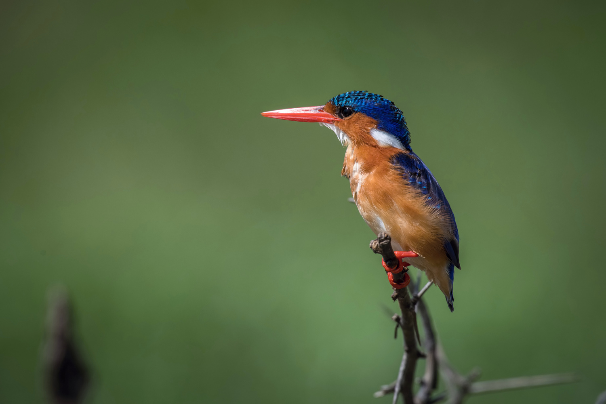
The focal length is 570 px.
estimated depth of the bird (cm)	23
